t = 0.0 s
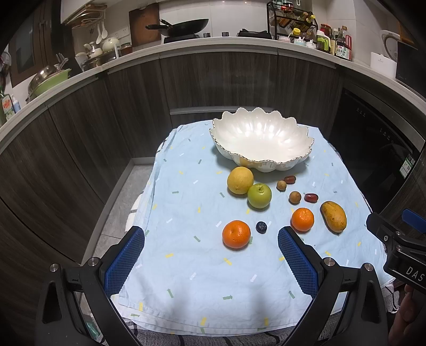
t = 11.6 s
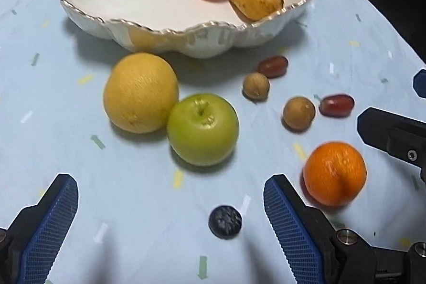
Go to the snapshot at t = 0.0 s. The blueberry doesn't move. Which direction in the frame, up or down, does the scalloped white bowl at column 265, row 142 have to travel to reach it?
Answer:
Down.
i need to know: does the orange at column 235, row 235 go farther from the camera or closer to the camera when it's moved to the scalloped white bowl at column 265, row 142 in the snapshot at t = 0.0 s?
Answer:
Farther.
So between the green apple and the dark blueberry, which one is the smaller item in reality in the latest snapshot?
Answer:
The dark blueberry.
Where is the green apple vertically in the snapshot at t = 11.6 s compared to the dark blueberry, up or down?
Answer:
Up.
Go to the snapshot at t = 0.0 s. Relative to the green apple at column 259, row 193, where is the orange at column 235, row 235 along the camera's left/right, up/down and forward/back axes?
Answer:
Left by 5.1cm, down by 6.0cm and back by 5.0cm.
